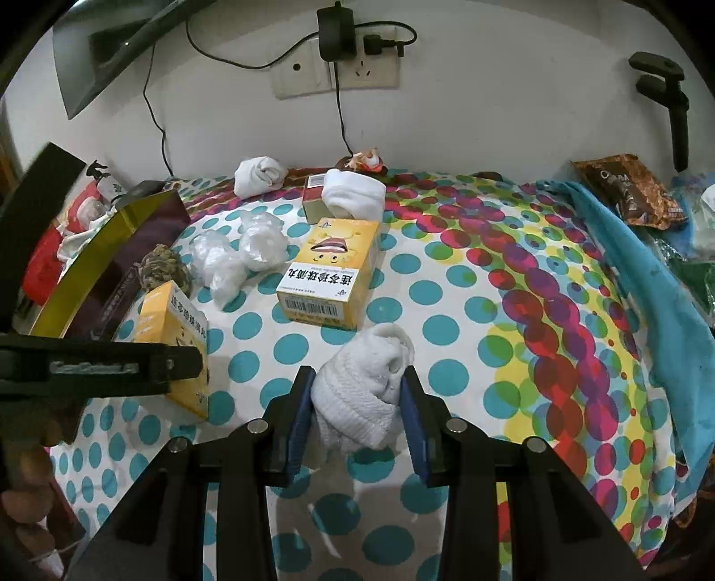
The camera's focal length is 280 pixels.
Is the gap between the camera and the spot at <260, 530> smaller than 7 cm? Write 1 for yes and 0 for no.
1
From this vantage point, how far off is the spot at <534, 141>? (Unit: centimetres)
24.8
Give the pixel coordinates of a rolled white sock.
<362, 389>
